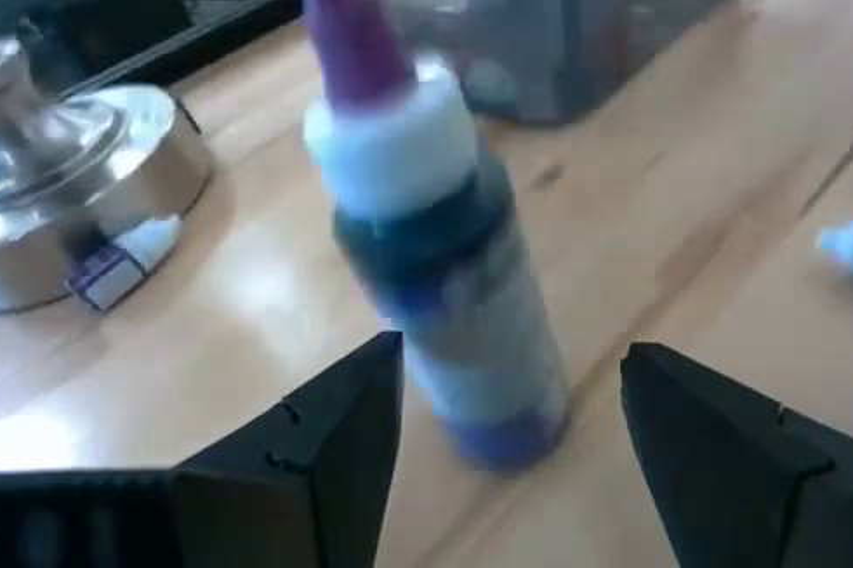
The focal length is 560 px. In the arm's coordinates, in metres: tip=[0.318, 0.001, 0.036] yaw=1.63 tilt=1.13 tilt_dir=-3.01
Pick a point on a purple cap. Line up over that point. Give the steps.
Purple cap: at (365, 63)
Going straight down, the gripper lands at: (517, 359)
Error right in the picture ≈ -0.015 m
Error up in the picture ≈ 0.012 m
Picture right, in the arm's axes = (cos(yaw), sin(yaw)) = (cos(1.63), sin(1.63)) = (-0.059, 0.998)
Picture up, in the arm's axes = (-sin(yaw), cos(yaw)) = (-0.998, -0.059)
Move = error right × picture right + error up × picture up = -0.015 × (-0.059, 0.998) + 0.012 × (-0.998, -0.059) = (-0.011, -0.016) m
Goal = tip + move = (0.318, 0.001) + (-0.011, -0.016) = (0.307, -0.015) m
Distance to move = √((-0.011)² + (-0.016)²) = 0.019 m
Lined up before moving (within 0.02 m)? 0.019 < 0.02, so yes
